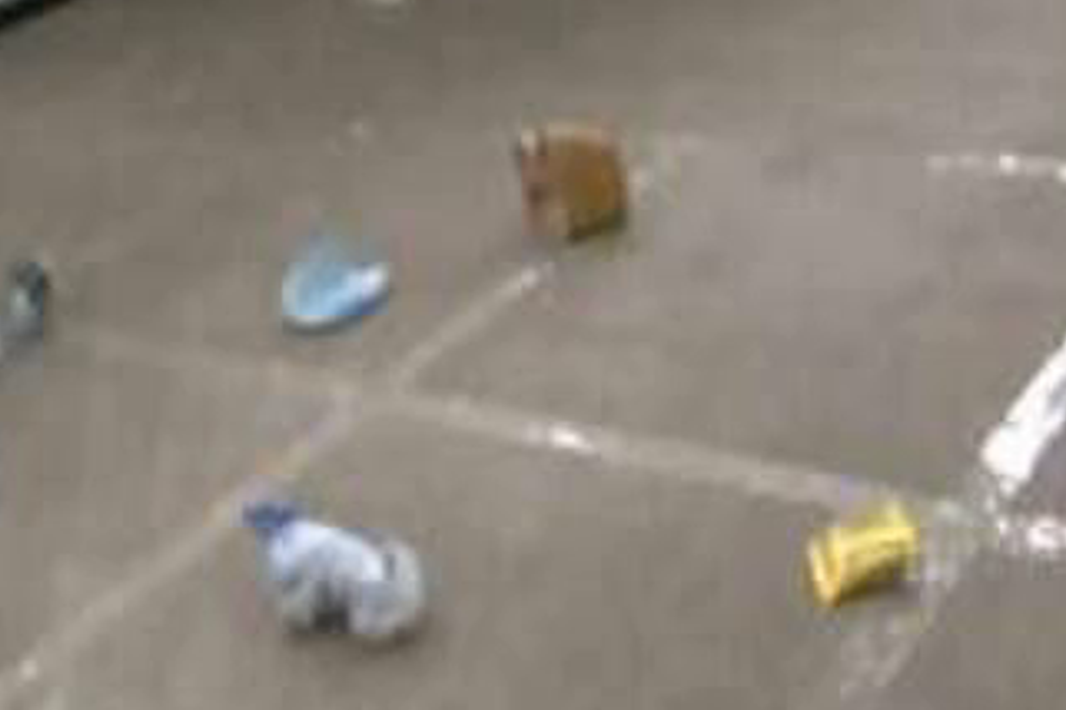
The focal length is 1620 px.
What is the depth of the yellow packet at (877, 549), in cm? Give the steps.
True size ≈ 8.3 cm
Endpoints: (808, 579), (918, 532)
Size in the image = √((918 - 808)² + (579 - 532)²) = 120 px
Distance from the camera = focal length · true size / size in the image = 1620 · 8.3 / 120 = 112.1 cm
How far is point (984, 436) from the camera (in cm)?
131.4
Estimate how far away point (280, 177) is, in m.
2.336
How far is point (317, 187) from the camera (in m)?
2.264
